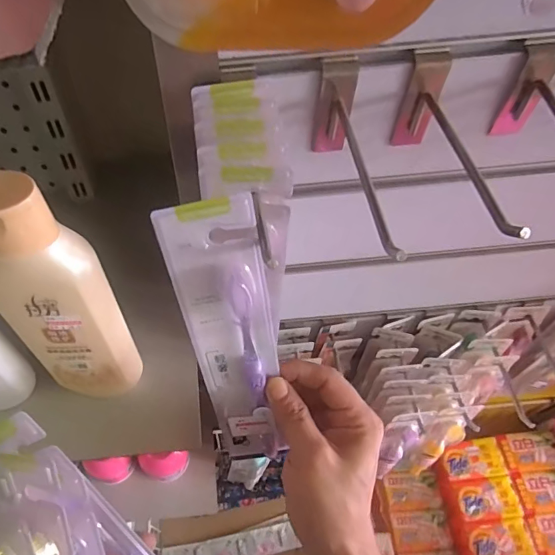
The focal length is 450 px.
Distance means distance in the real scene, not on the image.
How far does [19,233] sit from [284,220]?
0.151 metres

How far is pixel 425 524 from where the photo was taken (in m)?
0.798

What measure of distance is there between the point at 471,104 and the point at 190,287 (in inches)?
9.77

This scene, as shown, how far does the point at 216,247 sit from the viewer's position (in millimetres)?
248

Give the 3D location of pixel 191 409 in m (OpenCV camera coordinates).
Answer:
(-0.075, 0.116, 0.375)

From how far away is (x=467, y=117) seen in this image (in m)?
0.367

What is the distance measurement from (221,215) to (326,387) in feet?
0.458

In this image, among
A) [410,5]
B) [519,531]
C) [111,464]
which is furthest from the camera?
[519,531]

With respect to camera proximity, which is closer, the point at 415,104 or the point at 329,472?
the point at 329,472

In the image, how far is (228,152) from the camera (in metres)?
0.267

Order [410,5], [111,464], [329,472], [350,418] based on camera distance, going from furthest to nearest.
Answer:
[111,464]
[350,418]
[329,472]
[410,5]

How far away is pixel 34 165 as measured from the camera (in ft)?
1.709

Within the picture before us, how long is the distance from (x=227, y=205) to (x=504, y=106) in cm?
23.8

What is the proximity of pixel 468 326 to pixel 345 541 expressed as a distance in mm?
401

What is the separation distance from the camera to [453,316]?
1.908ft

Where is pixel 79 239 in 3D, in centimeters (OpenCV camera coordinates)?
(-12.0, -2.3, 26.6)

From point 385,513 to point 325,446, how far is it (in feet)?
2.075

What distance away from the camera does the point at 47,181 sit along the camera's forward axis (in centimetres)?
53.9

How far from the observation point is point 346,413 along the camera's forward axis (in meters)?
0.299

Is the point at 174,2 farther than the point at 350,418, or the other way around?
the point at 350,418

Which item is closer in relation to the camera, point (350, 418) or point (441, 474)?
point (350, 418)

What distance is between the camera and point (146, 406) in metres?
0.369

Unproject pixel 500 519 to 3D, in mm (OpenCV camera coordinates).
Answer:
(381, 420, 784)
